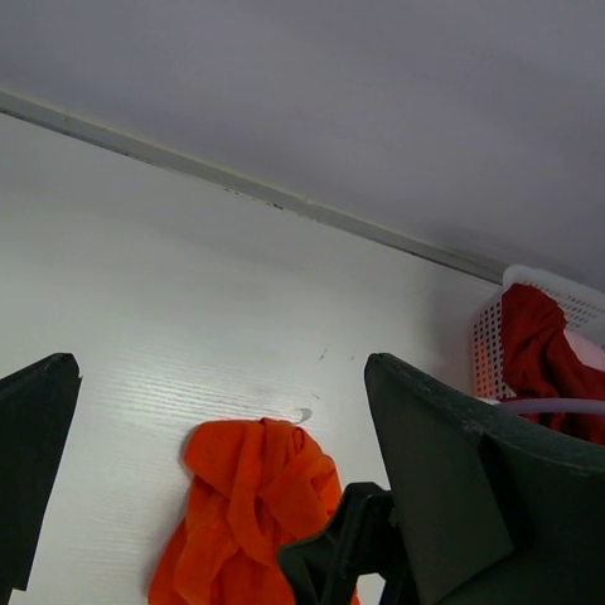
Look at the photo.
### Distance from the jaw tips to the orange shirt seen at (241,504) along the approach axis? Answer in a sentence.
The fingertips would draw level with the orange shirt seen at (241,504) after a forward move of 60 mm.

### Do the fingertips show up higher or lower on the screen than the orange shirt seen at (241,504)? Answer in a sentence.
In the camera image, the fingertips appear higher than the orange shirt seen at (241,504).

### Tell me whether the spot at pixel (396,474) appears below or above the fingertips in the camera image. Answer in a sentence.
The spot at pixel (396,474) appears below the fingertips in the camera image.

